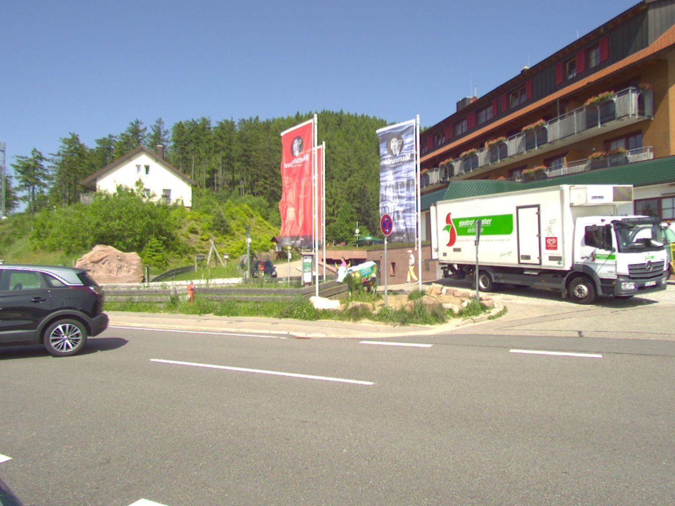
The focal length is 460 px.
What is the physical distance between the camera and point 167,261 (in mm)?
36102

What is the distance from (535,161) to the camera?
105 feet

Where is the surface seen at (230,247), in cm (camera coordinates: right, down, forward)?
(-1056, -54, 4572)

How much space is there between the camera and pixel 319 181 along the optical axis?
18.0 meters

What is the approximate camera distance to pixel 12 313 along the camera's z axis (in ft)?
25.3

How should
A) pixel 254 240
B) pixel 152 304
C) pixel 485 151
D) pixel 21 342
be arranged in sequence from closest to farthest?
pixel 21 342 → pixel 152 304 → pixel 485 151 → pixel 254 240

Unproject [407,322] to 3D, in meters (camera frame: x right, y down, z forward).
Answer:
(1.83, 1.74, 11.87)

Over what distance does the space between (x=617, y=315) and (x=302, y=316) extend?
27.7 ft

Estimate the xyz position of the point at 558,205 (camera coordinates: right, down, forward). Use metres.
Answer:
(6.99, -1.48, 14.35)

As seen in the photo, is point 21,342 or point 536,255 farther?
point 536,255

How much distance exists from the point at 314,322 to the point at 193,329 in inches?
129

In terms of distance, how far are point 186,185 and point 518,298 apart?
46729 mm

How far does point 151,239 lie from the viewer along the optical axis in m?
34.3

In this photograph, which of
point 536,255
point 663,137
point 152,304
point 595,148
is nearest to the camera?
point 536,255

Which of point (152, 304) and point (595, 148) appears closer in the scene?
point (152, 304)

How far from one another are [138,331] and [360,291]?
650cm

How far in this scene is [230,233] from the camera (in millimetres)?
48987

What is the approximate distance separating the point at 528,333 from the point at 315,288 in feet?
21.5

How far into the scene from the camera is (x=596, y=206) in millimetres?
14734

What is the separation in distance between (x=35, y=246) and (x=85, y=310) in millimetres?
38169

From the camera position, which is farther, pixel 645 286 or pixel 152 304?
pixel 152 304

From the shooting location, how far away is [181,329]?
41.4 ft

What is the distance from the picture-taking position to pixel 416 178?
1497 cm
